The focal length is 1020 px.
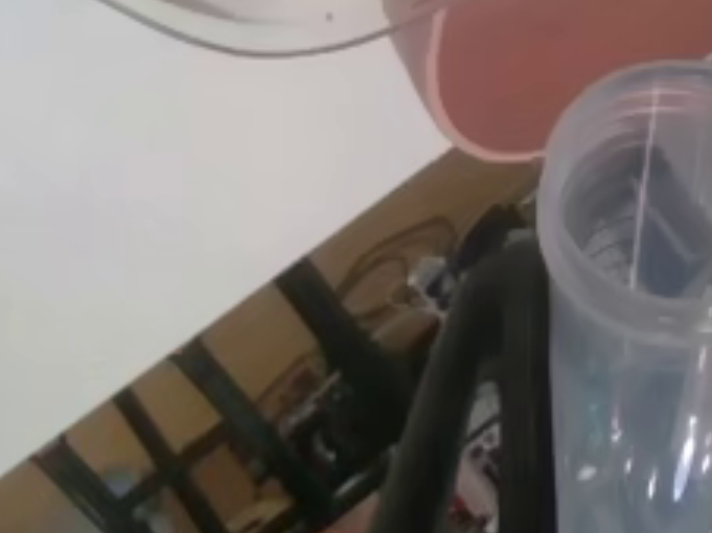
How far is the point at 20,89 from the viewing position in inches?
10.54

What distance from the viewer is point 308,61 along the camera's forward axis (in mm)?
320

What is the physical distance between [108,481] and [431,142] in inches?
24.49

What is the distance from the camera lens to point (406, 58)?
0.722 ft

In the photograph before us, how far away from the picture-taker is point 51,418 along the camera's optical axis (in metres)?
0.401

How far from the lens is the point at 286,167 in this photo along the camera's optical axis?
0.360m

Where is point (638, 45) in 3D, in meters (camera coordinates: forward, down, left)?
(0.293, -0.065, -0.083)

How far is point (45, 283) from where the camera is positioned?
0.333 meters

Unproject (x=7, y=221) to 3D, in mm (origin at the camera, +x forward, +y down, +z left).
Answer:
(302, -12, 91)

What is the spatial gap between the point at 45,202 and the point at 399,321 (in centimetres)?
194.8

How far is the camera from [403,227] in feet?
6.823

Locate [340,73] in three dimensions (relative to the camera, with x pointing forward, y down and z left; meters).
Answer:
(0.336, -0.061, 0.003)

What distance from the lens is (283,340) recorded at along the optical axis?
197.6cm

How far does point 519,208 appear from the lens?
87.53 inches
